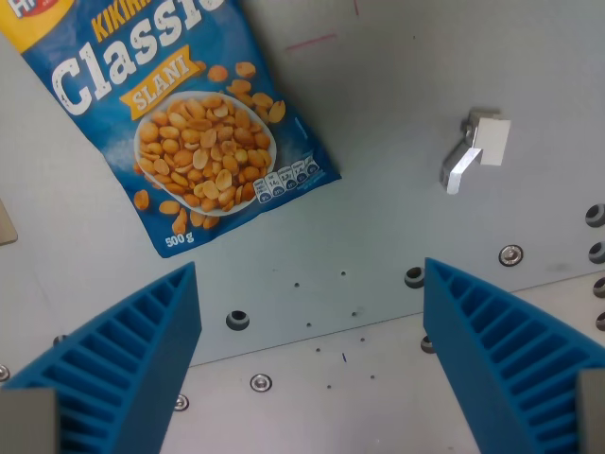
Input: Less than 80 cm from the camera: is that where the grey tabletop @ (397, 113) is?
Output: yes
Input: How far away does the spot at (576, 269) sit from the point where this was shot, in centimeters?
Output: approximately 44.4 cm
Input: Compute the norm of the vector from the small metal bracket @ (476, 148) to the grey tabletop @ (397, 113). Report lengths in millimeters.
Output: approximately 57 mm
